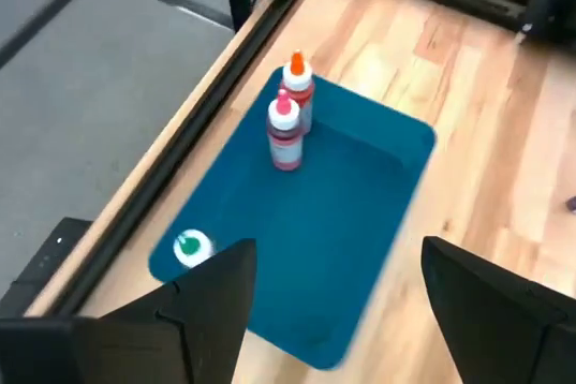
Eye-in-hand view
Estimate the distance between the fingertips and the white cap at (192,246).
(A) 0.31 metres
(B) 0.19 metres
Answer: (B) 0.19 metres
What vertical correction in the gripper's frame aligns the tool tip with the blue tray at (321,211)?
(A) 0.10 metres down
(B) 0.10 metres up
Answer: (A) 0.10 metres down
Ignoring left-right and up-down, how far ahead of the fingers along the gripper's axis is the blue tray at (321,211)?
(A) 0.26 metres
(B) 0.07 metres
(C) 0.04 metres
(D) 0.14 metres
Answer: (A) 0.26 metres
